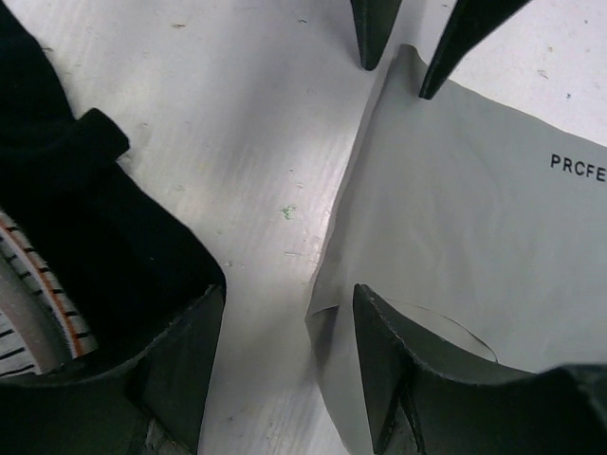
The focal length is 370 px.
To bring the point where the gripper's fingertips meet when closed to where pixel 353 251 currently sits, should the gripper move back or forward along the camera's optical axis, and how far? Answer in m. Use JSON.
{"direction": "forward", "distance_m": 0.020}

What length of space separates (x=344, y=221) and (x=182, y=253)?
71mm

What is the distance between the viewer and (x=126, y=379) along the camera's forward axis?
0.067 m

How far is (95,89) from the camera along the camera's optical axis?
14.4 cm

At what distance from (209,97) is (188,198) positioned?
0.044 meters

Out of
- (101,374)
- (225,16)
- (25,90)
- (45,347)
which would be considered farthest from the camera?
(225,16)

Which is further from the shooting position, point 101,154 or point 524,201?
point 524,201

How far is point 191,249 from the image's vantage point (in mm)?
145

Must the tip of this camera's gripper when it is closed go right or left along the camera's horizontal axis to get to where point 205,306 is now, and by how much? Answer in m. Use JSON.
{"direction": "left", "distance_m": 0.026}

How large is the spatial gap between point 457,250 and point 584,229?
0.082 m

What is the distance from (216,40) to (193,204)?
0.071 m

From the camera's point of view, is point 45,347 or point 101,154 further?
point 101,154

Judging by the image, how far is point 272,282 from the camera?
0.160m

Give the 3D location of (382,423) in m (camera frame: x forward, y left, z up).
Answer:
(0.098, -0.019, -0.051)

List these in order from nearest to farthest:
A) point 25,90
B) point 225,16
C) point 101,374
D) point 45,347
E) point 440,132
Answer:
point 101,374 → point 45,347 → point 25,90 → point 225,16 → point 440,132

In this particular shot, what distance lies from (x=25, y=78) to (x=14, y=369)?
0.100m

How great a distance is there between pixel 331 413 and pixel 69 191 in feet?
0.453

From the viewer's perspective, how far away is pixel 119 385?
2.52 inches

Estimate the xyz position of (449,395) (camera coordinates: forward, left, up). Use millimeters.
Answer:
(55, -21, -25)

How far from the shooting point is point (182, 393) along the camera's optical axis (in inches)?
3.83

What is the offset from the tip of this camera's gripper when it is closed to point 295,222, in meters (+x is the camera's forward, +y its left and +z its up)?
(0.015, -0.002, 0.028)

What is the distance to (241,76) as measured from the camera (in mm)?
159

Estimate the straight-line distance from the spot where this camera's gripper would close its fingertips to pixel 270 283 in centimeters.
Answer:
1.4

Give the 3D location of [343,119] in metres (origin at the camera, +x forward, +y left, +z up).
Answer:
(0.170, -0.016, 0.051)

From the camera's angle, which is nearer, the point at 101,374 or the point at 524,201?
the point at 101,374

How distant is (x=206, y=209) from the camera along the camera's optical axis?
15.4 centimetres

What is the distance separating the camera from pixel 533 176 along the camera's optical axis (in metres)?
0.195
